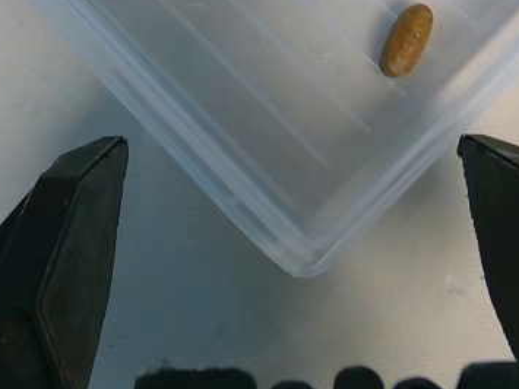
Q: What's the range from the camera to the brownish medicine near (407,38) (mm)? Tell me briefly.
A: Along the camera's viewing axis, the brownish medicine near (407,38) is 144 millimetres out.
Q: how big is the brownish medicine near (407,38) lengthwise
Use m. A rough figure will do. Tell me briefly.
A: Lengthwise, the brownish medicine near (407,38) comes in at around 0.02 metres.
